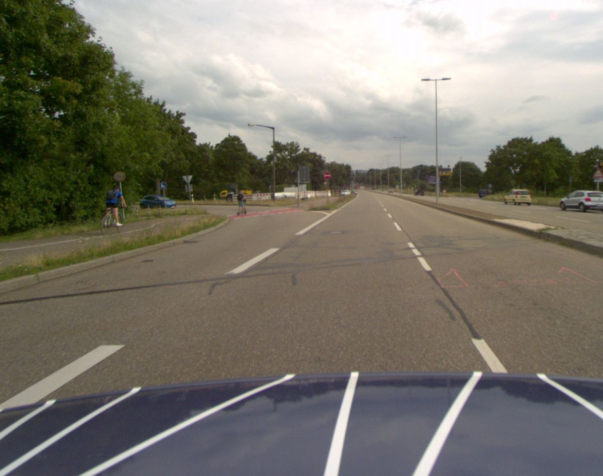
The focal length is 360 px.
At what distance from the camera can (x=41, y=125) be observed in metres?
10.3

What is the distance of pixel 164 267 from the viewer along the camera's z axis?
9048 millimetres

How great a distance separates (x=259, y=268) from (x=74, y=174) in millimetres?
11637

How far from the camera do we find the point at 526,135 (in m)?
67.0

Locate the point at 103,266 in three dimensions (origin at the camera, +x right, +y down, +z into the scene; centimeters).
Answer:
(-434, 58, 913)

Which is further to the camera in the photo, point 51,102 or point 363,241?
point 51,102

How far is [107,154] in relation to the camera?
58.7 ft

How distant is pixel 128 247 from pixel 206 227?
5914mm

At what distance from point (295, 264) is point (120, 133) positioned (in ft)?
37.0

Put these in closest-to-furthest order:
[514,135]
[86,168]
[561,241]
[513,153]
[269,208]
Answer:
[561,241]
[86,168]
[269,208]
[513,153]
[514,135]

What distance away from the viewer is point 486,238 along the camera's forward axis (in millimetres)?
9480

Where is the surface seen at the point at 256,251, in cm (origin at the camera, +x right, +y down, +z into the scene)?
(-117, 33, 1071)

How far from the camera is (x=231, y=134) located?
68242 mm

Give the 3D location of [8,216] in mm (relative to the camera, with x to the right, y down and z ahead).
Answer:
(-8835, -781, 12691)

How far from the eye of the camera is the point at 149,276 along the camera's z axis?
8170 mm

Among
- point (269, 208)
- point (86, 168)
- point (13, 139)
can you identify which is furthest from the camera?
point (269, 208)

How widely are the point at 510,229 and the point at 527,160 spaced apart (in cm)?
6963

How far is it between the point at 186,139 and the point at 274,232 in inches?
1604

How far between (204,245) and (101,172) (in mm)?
8452

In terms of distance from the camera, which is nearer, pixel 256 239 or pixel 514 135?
pixel 256 239

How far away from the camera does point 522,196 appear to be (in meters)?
30.6

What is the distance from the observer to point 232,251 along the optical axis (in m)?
10.9

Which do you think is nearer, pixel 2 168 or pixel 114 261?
pixel 114 261
